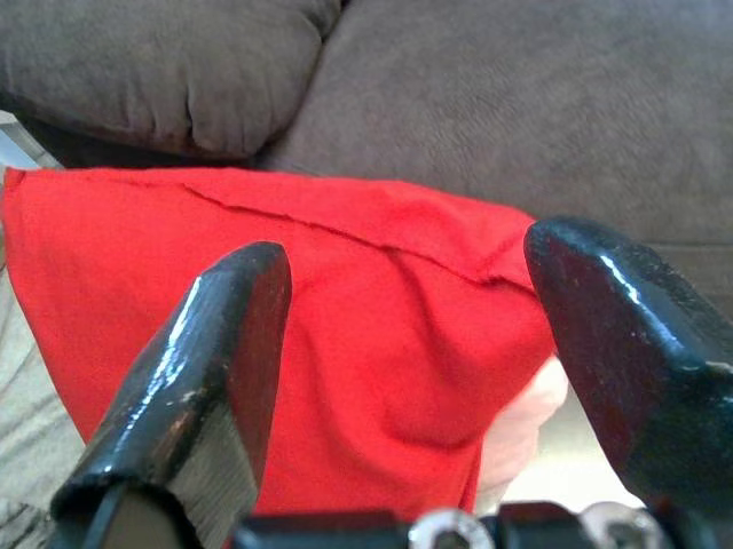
depth reading for the red fabric at pixel (345, 297): 22 cm
the point at (380, 479)-to-point at (215, 36) depth gap: 7 cm
nearer item, the point at (448, 415) vs the point at (255, 143): the point at (448, 415)
the point at (393, 334) depth value: 21 cm
the point at (438, 187) depth value: 33 cm
the point at (96, 125) depth: 31 cm
spatial distance the point at (96, 125) to the red fabric at pixel (345, 297): 22 cm
